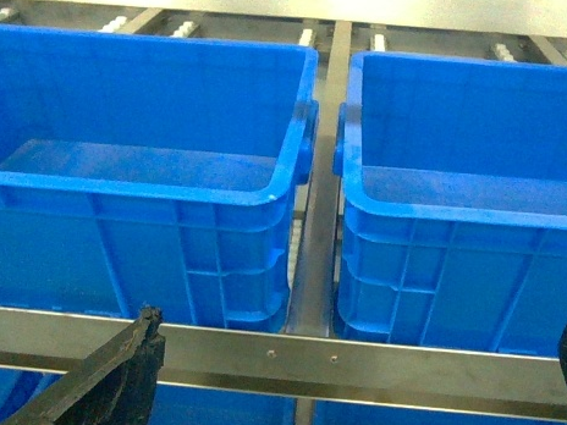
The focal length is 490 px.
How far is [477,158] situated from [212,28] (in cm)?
79.7

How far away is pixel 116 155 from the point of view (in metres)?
0.685

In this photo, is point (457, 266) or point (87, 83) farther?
point (87, 83)

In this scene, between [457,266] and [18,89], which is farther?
[18,89]

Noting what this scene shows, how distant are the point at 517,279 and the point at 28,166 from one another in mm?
604

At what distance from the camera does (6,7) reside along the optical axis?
125.1 centimetres

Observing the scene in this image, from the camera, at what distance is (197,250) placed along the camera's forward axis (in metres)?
0.384

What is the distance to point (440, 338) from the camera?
0.414 metres

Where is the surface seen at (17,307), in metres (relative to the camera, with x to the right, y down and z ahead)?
(-0.241, 0.087, 0.460)

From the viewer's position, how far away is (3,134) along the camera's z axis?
670mm

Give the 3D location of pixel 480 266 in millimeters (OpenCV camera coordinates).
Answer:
(147, 41, 357)

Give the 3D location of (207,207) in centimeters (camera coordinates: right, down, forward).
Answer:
(-5.4, -0.4, 35.3)

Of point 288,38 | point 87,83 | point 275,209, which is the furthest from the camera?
point 288,38

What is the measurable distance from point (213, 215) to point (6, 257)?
0.193 m

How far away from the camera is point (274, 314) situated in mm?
436

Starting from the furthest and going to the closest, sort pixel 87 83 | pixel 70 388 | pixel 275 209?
pixel 87 83, pixel 275 209, pixel 70 388

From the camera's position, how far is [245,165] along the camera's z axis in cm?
66.5

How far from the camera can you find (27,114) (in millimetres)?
691

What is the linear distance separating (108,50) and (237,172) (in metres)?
0.216

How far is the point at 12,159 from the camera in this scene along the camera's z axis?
680 millimetres

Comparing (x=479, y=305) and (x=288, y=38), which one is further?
(x=288, y=38)

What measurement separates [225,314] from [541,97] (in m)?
0.459

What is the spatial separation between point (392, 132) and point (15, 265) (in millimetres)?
450
